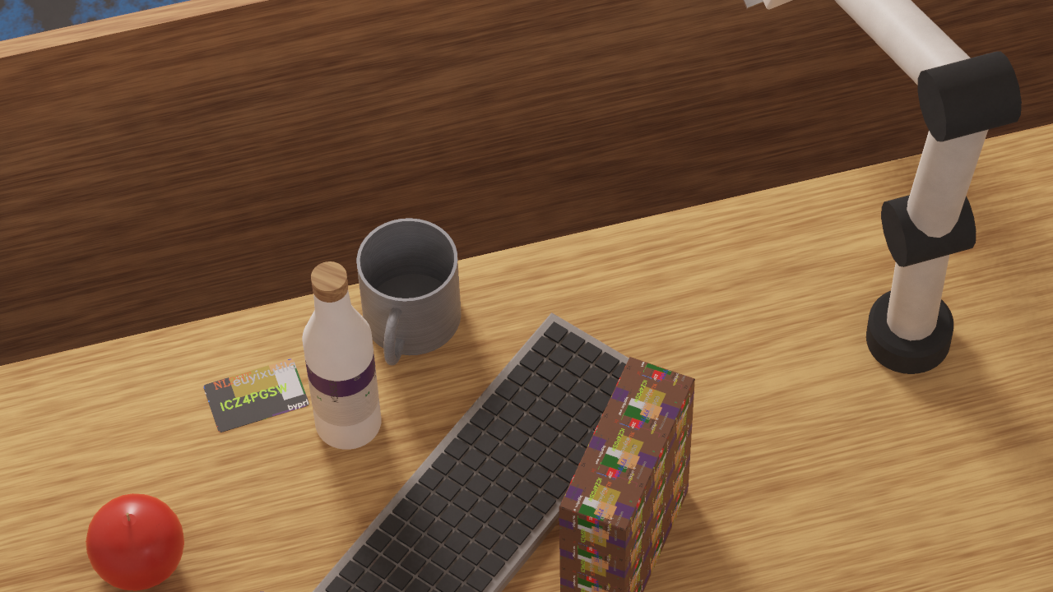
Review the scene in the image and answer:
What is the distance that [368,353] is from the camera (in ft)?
7.885

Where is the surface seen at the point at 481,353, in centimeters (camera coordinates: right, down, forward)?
(-4.1, 5.3, 255.6)

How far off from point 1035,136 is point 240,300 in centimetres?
87.5

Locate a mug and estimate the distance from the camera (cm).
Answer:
[409, 287], 259.4 cm

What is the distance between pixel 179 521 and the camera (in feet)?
7.912

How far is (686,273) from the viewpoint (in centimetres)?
260.2

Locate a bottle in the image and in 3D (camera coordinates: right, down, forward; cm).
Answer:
[340, 363], at (-15.9, 5.8, 238.5)

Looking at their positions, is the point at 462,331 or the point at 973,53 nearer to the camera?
the point at 462,331

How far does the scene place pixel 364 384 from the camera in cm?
242.7

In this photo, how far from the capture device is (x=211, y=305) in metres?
3.000

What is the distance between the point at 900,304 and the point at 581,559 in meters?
0.395

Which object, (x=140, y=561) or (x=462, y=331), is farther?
(x=462, y=331)

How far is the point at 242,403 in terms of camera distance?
2.529 meters

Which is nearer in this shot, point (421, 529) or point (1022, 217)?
point (421, 529)

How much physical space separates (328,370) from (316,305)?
0.236 feet

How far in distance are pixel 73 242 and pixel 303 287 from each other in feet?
0.931

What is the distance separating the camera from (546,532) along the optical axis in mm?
2440

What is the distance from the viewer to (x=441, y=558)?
7.933 ft

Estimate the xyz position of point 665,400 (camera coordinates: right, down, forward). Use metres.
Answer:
(0.115, 0.086, 2.304)
